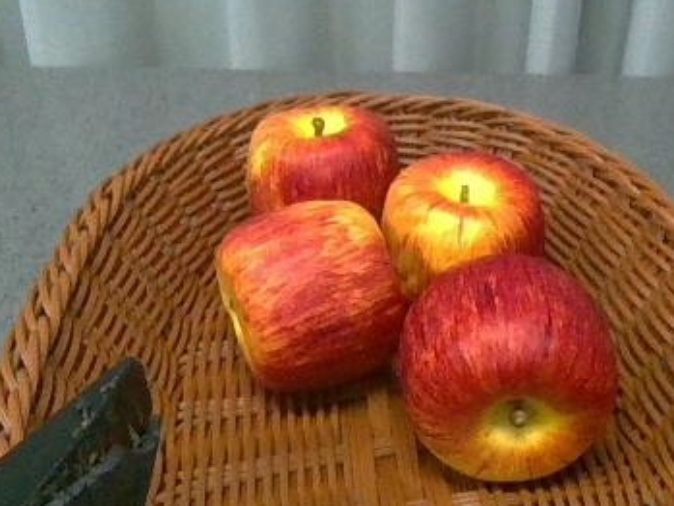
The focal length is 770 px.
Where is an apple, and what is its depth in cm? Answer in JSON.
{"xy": [508, 362], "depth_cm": 22.1}
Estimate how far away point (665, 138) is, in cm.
52.6
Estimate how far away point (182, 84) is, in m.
0.607
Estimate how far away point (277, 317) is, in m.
0.257
